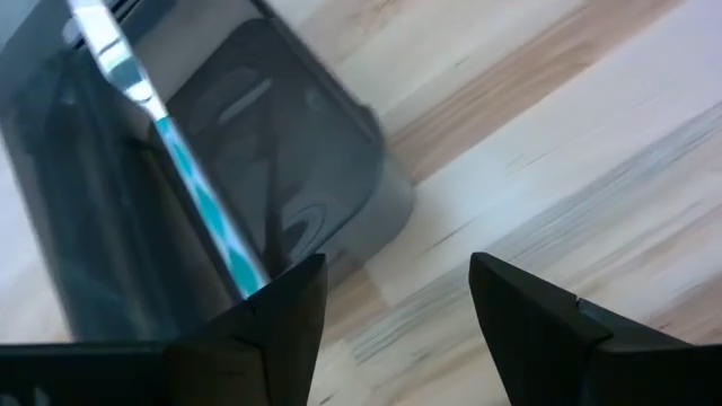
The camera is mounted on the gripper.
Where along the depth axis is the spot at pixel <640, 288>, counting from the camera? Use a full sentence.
Relative to the camera, the spot at pixel <640, 288> sits at a depth of 0.149 m.
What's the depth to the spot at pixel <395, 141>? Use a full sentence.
The picture puts the spot at pixel <395, 141> at a depth of 0.199 m.
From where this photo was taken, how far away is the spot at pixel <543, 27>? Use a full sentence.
The distance between the lens and the spot at pixel <543, 27> is 0.180 m.
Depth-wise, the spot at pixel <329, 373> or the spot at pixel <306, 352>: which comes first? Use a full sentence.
Of the spot at pixel <329, 373> and the spot at pixel <306, 352>, the camera is closer to the spot at pixel <306, 352>.
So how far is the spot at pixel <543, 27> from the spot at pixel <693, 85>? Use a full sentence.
The distance from the spot at pixel <543, 27> to the spot at pixel <693, 85> is 0.069 m.
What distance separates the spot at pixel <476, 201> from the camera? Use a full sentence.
The distance between the lens and the spot at pixel <476, 201> is 0.179 m.
